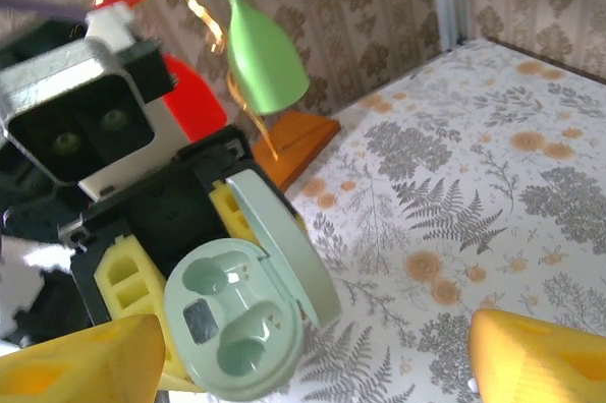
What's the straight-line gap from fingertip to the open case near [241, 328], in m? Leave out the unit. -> 0.045
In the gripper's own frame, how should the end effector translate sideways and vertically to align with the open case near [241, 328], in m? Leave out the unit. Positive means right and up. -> (-0.024, -0.027)
